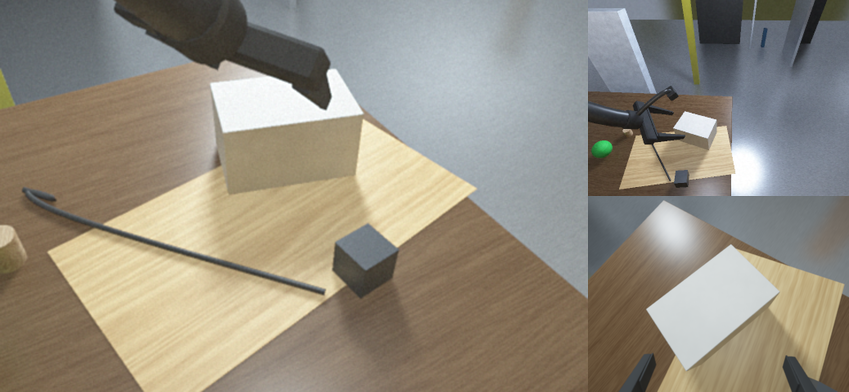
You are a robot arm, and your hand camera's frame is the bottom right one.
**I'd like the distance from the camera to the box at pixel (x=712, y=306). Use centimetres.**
21.2 centimetres

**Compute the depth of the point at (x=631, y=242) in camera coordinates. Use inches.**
14.6 inches

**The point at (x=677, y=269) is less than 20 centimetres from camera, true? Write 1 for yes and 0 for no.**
0

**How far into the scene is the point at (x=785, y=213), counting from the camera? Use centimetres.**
127.2 centimetres

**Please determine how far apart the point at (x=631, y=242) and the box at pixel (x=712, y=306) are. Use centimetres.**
28.0 centimetres

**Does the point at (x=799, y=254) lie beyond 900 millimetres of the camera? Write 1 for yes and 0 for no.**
1

